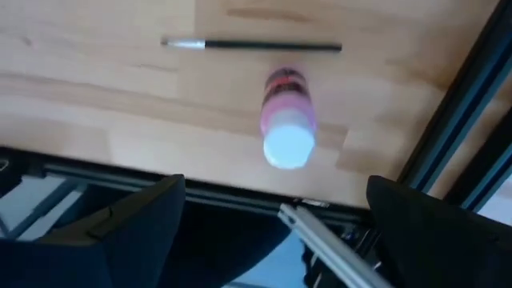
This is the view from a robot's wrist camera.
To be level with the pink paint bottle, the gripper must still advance 30 millimetres.
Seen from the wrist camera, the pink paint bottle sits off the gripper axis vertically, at 19 millimetres up.
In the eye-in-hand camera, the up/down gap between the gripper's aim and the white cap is 9 millimetres up.
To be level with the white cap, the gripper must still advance 27 millimetres.
